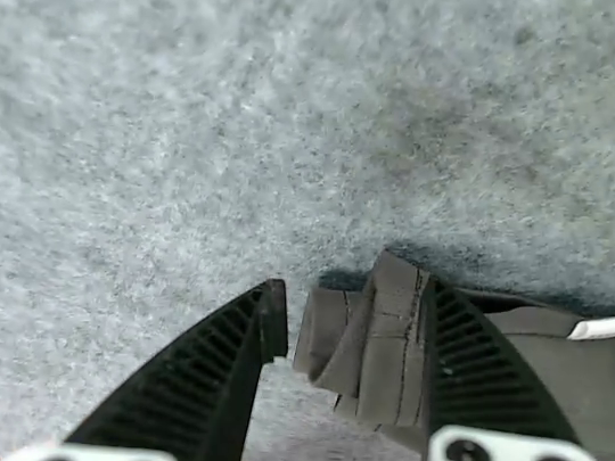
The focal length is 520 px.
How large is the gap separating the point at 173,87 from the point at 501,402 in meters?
0.105

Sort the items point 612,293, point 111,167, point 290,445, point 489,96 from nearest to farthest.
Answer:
1. point 489,96
2. point 111,167
3. point 612,293
4. point 290,445

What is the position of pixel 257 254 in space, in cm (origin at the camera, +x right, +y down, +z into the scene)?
(-1.6, 0.8, 17.1)

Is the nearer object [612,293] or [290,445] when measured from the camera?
[612,293]

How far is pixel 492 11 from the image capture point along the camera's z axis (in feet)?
0.379

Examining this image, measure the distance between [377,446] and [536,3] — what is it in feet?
0.688

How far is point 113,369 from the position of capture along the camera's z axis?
225 mm

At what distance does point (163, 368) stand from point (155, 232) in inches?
3.10

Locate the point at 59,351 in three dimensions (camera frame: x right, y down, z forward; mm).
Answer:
(-103, 50, 219)

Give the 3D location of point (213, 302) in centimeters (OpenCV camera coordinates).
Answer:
(-3.4, 2.6, 18.9)

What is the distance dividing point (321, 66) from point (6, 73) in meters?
0.083

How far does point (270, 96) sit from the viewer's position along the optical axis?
0.438 ft

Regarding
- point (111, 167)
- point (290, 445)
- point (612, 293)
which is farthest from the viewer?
point (290, 445)

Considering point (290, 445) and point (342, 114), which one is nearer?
point (342, 114)

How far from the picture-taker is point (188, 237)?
0.554 ft

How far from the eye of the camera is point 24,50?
0.130 metres

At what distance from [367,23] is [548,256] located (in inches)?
3.66

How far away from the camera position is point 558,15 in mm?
115

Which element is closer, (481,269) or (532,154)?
(532,154)

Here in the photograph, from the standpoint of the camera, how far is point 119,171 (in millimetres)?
153

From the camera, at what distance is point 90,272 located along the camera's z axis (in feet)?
0.605

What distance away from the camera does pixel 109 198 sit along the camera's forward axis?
160 millimetres

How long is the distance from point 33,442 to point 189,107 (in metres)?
0.231
